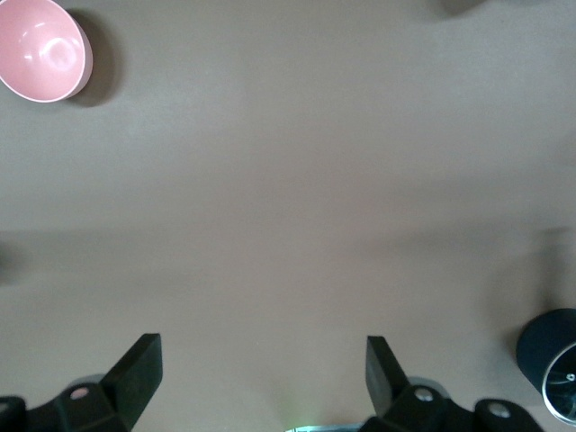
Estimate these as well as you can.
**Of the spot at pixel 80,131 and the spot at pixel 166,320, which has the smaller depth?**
The spot at pixel 80,131

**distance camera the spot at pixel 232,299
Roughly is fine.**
About 614 mm

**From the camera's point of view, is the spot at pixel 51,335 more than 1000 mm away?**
No

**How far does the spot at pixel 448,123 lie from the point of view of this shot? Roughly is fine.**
About 523 mm

